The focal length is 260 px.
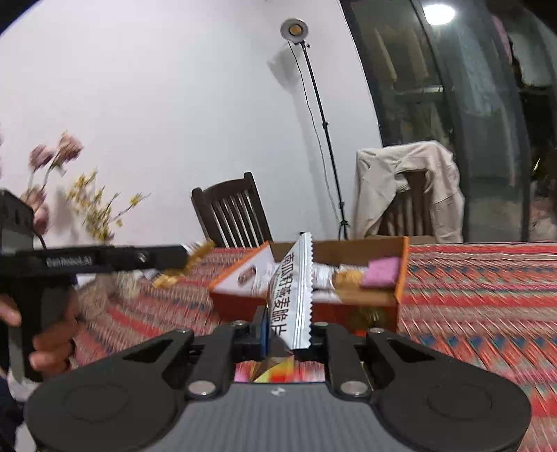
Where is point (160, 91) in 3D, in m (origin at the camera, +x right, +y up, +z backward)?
(-0.492, 0.659, -0.835)

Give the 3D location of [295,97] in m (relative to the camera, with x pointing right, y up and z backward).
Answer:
(0.117, 1.172, -1.732)

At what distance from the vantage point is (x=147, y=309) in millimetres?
573

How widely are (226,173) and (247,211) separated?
0.215m

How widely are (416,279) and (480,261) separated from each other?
161 millimetres

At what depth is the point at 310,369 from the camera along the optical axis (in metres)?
0.301

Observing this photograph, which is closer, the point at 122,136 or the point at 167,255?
the point at 167,255

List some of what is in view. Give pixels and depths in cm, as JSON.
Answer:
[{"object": "dark wooden chair", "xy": [229, 212], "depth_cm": 116.0}, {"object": "red patterned cloth", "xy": [480, 296], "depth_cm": 32.7}]

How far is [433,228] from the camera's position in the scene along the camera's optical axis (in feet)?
3.501

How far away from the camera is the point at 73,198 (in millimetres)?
594

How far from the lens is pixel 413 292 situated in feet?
1.323

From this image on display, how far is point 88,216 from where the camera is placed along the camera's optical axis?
0.643m

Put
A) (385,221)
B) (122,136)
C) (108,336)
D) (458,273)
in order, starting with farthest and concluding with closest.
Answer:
(385,221)
(122,136)
(108,336)
(458,273)

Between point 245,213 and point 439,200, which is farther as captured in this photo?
point 245,213

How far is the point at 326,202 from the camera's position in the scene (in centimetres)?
201.0

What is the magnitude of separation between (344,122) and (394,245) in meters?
1.517

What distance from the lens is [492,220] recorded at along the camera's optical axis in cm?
147.7

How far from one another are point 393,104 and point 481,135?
0.714 metres
